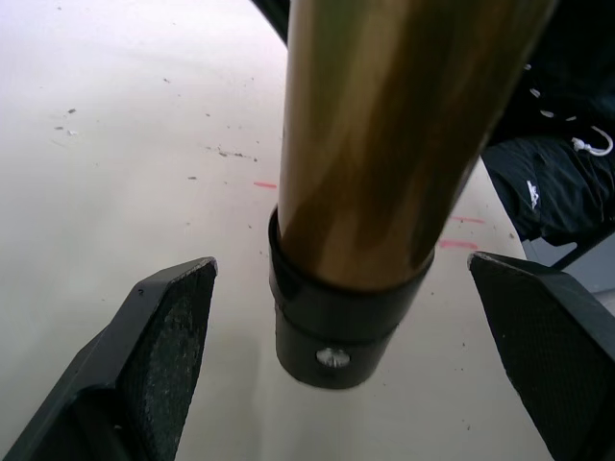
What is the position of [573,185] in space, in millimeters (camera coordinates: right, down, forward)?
(491, -88, 692)

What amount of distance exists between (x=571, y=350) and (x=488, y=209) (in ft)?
0.526

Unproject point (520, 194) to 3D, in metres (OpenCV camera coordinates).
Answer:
(0.372, -0.068, 0.658)

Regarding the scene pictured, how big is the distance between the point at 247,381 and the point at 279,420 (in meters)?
0.014

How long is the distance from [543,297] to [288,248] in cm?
4.9

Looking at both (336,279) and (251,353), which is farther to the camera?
(251,353)

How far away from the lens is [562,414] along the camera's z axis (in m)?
0.066

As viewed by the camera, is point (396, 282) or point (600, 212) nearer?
point (396, 282)

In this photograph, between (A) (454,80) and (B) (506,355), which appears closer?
(A) (454,80)

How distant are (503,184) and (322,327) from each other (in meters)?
0.677

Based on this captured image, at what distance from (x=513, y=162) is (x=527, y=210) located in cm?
8.9

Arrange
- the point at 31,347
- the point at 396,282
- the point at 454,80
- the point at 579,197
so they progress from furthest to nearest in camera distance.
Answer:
the point at 579,197
the point at 31,347
the point at 396,282
the point at 454,80

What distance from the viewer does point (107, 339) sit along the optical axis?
2.41 inches

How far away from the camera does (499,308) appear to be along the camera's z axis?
88 millimetres

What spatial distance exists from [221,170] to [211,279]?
0.104 meters

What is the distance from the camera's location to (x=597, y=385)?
0.060 m

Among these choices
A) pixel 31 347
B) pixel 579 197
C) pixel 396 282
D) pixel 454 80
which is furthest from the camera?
pixel 579 197

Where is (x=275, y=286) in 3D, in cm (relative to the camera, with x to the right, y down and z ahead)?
(-0.7, 1.2, 8.4)

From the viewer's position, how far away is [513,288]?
3.20 inches

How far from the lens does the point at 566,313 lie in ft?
0.212

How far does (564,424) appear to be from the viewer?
6.6 cm

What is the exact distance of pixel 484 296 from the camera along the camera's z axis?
0.094m

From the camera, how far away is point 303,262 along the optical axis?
0.241 ft
